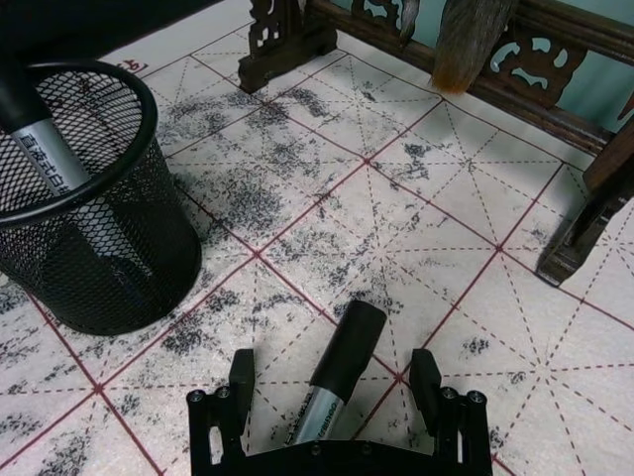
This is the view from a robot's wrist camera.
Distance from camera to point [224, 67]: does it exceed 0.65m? no
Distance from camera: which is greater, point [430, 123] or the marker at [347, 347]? point [430, 123]
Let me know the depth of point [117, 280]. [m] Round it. 0.16m
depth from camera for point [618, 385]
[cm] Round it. 18cm
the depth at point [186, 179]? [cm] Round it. 25cm
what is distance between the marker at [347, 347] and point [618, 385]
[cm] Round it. 13cm
